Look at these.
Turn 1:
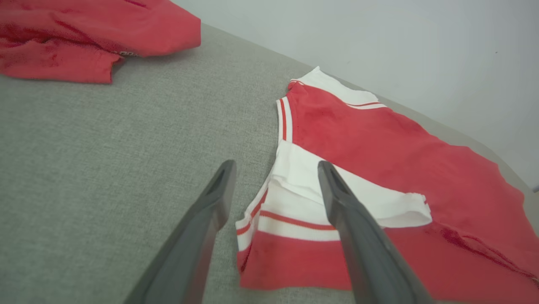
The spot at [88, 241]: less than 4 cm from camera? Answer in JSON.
{"value": false}
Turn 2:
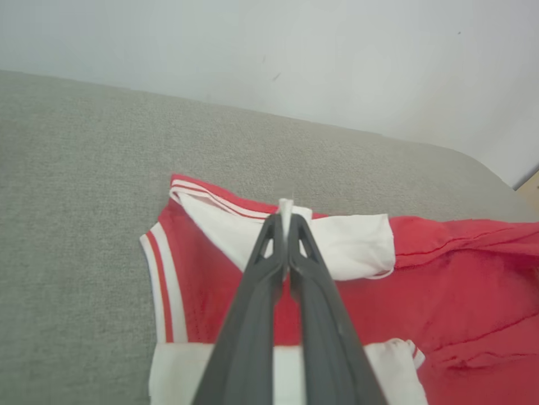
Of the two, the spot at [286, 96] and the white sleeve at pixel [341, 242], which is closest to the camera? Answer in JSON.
{"value": "white sleeve at pixel [341, 242]"}
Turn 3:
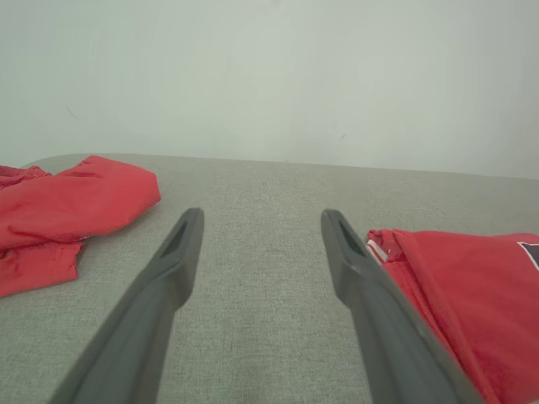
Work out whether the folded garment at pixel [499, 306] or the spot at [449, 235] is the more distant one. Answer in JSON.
{"value": "spot at [449, 235]"}
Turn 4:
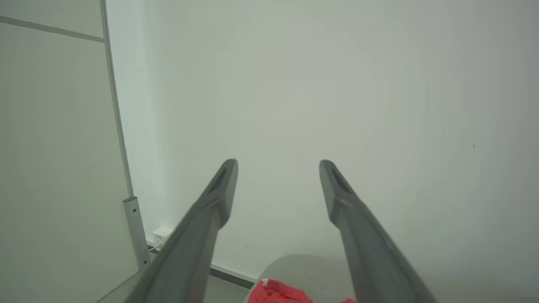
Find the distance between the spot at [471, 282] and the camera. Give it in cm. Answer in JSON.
{"value_cm": 43.6}
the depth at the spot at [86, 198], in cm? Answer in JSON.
{"value_cm": 58.5}
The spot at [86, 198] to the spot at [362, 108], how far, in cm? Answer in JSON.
{"value_cm": 80.9}
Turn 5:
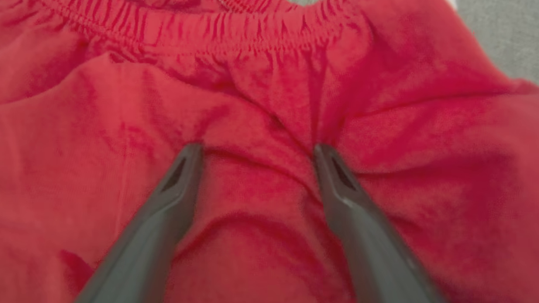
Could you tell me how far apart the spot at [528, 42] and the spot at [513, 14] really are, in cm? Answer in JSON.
{"value_cm": 1.6}
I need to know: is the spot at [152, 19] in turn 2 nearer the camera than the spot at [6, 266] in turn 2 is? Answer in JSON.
{"value": false}
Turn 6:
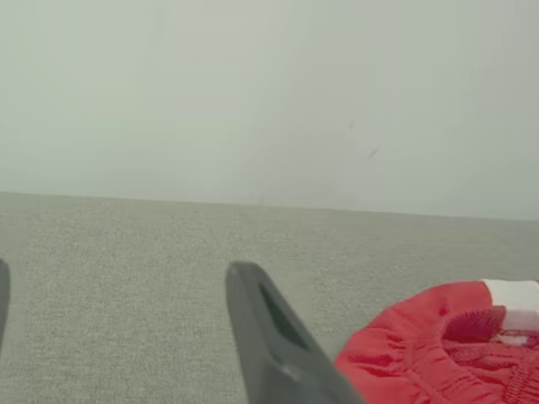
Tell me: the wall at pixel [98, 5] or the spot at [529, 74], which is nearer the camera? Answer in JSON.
{"value": "wall at pixel [98, 5]"}
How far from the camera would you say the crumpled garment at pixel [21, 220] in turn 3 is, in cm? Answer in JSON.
{"value_cm": 23.1}
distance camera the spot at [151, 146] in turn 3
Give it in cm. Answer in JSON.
{"value_cm": 61.7}
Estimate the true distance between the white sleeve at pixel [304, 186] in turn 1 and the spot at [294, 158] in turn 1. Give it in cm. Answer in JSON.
{"value_cm": 2.5}
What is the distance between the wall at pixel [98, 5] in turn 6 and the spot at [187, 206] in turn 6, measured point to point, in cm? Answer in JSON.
{"value_cm": 25.2}
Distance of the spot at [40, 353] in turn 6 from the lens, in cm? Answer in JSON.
{"value_cm": 26.4}
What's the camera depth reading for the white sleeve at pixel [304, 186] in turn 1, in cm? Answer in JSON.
{"value_cm": 15.6}
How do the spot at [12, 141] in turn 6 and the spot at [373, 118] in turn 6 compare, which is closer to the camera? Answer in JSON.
{"value": "spot at [12, 141] in turn 6"}
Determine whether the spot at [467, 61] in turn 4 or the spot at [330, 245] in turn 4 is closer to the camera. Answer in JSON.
{"value": "spot at [467, 61] in turn 4"}
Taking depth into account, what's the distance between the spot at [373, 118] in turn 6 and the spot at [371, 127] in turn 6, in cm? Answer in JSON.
{"value_cm": 1.0}
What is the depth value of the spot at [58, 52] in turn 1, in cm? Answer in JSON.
{"value_cm": 15.9}
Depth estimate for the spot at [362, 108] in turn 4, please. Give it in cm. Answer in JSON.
{"value_cm": 48.4}
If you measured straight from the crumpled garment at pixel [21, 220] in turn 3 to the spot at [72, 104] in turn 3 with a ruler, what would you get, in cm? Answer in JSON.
{"value_cm": 43.0}
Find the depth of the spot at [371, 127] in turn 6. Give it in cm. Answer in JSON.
{"value_cm": 68.2}
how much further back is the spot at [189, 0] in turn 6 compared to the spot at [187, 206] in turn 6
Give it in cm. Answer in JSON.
{"value_cm": 10.5}
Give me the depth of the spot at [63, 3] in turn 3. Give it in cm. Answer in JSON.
{"value_cm": 46.6}
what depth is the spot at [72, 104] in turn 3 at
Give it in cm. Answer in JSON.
{"value_cm": 55.2}
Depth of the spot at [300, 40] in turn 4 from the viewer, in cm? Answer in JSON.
{"value_cm": 51.8}
